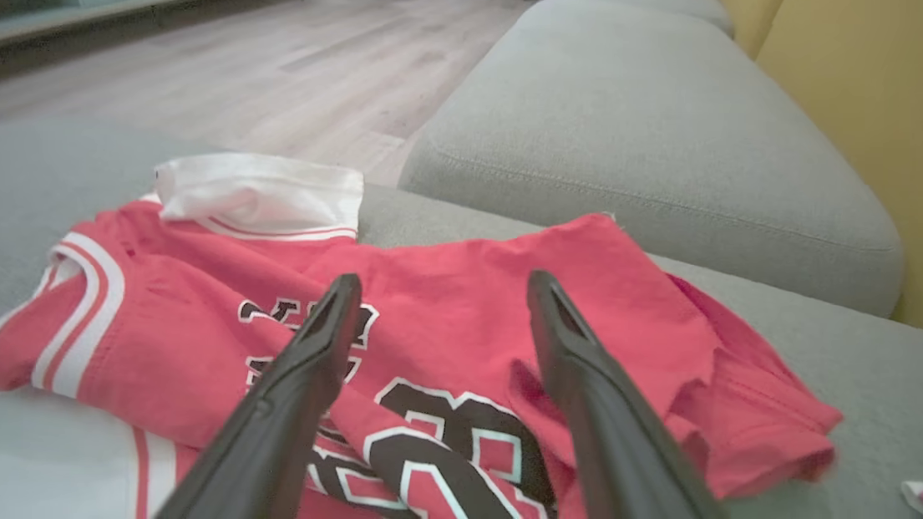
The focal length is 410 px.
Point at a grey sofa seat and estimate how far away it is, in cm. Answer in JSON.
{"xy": [616, 114], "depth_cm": 50.0}
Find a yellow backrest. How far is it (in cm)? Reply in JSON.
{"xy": [865, 52], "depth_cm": 61.9}
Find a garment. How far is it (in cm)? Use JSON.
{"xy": [179, 292], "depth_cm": 19.5}
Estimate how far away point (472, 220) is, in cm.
32.3
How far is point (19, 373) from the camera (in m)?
0.149
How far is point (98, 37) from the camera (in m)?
1.846
